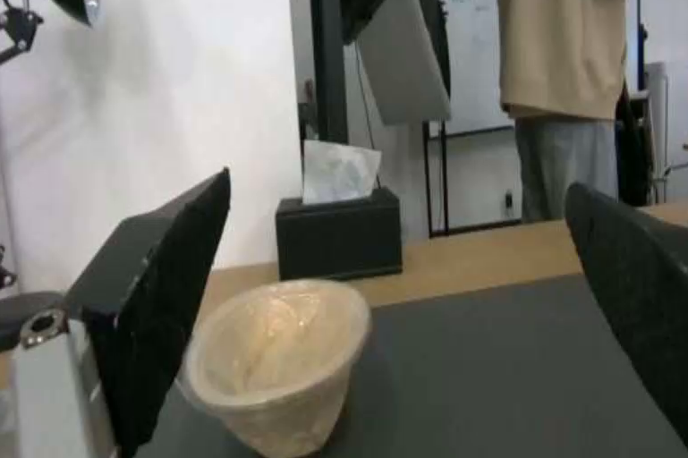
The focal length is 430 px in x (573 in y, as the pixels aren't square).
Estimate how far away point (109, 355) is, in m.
0.076
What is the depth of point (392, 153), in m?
3.106
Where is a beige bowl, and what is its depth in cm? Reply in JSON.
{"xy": [269, 362], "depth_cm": 42.1}
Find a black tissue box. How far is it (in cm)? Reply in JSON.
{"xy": [350, 239], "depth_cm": 69.1}
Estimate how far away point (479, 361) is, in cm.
44.9
